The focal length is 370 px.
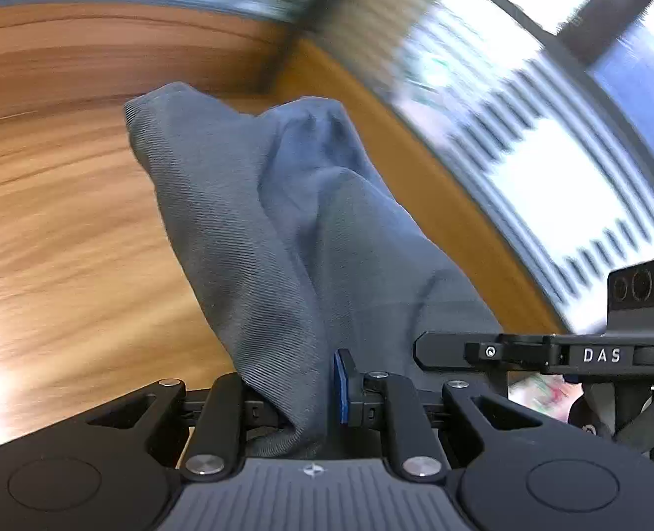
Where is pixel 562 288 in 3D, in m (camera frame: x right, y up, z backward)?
(0.287, -0.028, -0.387)

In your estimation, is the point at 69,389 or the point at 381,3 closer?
the point at 69,389

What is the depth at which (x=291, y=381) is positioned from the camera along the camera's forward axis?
95 mm

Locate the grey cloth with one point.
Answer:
[285, 234]

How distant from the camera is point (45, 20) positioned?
0.220 meters

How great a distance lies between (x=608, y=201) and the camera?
0.329 m

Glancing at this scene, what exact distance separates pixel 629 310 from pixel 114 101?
517mm

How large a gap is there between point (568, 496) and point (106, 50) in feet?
1.575

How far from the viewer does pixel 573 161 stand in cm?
34.4

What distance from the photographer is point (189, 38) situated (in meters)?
0.381

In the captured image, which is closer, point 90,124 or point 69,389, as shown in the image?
point 69,389

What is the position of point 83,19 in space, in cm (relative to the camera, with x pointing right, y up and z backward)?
(-24.7, 25.2, -25.5)

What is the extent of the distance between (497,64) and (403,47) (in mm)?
129

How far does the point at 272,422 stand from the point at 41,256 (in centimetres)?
23.5

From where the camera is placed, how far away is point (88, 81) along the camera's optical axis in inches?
12.77

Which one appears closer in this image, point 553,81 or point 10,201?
point 10,201

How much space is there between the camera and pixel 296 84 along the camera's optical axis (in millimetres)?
510

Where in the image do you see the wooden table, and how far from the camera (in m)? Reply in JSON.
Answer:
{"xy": [41, 184], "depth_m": 0.241}

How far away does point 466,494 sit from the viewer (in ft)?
0.166
